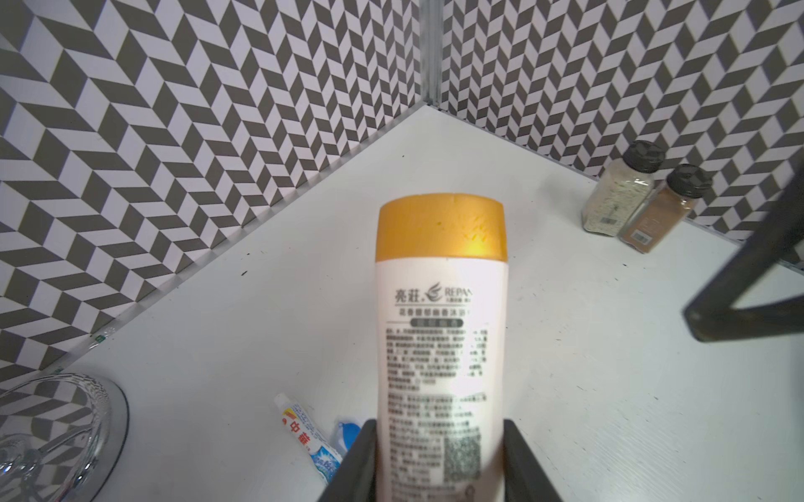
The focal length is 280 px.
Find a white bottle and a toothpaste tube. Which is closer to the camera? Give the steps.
White bottle: pixel (442, 253), depth ≈ 8.1 cm
Toothpaste tube: pixel (325, 455), depth ≈ 25.7 cm
Depths: 8.1 < 25.7
Closer to the camera: white bottle
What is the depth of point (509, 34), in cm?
47.1
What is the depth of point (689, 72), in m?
0.370
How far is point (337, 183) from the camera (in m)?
0.450
